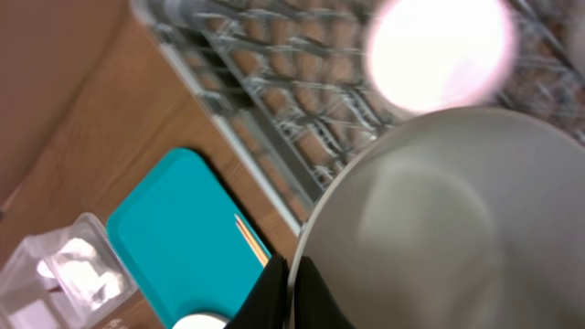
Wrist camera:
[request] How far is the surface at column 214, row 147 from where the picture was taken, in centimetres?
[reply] 43.4 cm, roughly.
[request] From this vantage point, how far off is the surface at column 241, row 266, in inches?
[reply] Around 18.1 in.
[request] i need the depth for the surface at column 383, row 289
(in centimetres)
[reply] 13.3 cm, roughly.
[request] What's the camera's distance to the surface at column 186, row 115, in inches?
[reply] I'd estimate 17.4 in.
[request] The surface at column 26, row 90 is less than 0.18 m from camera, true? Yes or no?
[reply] no
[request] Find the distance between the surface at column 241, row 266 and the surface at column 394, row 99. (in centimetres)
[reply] Roughly 34.4 cm.
